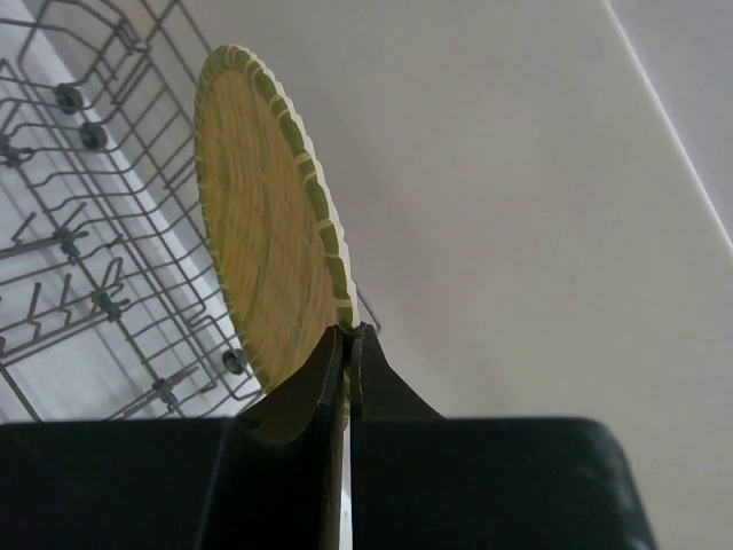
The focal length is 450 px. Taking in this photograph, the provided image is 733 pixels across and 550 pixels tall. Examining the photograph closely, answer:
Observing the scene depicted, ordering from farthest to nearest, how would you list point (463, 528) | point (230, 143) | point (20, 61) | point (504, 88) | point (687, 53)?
point (20, 61)
point (504, 88)
point (687, 53)
point (230, 143)
point (463, 528)

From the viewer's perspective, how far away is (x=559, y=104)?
0.392 metres

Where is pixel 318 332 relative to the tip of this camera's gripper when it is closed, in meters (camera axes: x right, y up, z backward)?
(-0.014, -0.002, -0.025)

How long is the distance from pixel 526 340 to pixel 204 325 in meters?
0.381

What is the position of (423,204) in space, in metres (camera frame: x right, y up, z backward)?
(0.058, 0.078, -0.478)

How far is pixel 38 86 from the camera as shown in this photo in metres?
0.536

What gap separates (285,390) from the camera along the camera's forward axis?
91mm

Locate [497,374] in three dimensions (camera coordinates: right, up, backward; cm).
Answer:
(14.6, -10.9, -51.3)

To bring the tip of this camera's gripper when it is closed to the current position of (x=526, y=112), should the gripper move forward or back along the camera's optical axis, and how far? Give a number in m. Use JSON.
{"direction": "forward", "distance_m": 0.256}

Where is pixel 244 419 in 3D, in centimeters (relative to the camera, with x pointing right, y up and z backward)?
(-2.1, -2.3, -7.5)

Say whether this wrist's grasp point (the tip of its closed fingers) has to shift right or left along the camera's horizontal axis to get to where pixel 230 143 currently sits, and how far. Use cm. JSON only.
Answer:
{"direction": "left", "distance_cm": 5.9}

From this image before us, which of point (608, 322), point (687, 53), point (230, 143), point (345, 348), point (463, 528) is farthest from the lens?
point (608, 322)

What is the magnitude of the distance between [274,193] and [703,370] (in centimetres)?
44.1

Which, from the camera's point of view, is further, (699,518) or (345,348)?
(699,518)

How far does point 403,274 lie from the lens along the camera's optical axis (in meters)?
0.516

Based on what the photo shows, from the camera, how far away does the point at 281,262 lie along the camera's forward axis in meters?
0.198

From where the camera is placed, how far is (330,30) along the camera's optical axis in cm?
45.1

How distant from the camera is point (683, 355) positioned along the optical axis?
1.390ft

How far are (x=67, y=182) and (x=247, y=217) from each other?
0.410 m

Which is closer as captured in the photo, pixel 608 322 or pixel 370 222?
pixel 608 322

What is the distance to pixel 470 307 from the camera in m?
0.498

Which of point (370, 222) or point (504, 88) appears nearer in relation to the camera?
point (504, 88)

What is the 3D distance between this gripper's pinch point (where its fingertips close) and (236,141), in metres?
0.112

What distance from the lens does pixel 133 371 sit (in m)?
0.490

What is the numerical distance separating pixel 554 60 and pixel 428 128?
12.5 cm

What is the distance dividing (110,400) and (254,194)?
0.371 metres

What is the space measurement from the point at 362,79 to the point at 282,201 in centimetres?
32.3
